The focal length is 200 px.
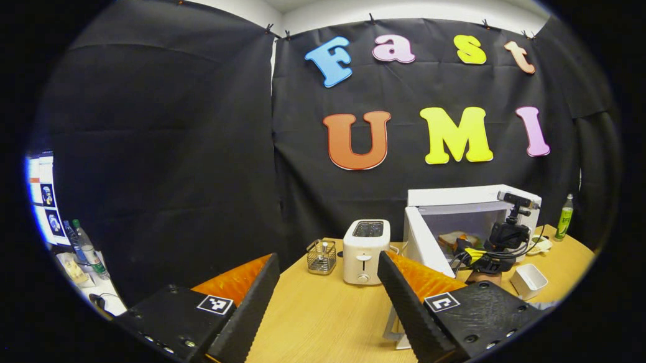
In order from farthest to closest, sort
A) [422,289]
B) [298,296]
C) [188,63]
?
[188,63] > [298,296] > [422,289]

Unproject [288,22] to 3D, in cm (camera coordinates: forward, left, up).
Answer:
(94.8, 26.1, 126.3)

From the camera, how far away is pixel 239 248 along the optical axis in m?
0.766

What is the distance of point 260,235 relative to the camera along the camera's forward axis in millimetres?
842

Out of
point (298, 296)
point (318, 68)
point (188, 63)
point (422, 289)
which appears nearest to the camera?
point (422, 289)

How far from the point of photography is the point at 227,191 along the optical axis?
74.1 cm

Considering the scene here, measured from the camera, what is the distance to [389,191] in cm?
82.1

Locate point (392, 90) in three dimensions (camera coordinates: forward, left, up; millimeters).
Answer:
(789, -320, 475)

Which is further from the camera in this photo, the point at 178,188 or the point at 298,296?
the point at 178,188

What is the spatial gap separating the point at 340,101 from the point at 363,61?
28.6 cm

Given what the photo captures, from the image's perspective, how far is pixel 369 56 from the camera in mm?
802

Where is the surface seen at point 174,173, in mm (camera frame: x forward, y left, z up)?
(577, 542, 22)

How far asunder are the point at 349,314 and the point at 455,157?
785 millimetres

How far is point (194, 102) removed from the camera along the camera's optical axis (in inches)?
24.04

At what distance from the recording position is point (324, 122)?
2.886 feet

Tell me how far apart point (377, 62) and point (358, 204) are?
2.611 feet

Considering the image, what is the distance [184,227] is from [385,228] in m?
0.701

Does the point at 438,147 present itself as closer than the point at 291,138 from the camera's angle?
Yes

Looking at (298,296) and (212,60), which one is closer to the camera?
(298,296)

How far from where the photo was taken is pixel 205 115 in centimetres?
65.5

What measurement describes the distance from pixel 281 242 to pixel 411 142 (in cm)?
80.4

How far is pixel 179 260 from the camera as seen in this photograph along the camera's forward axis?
1.847ft

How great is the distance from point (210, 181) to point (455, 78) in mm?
1222
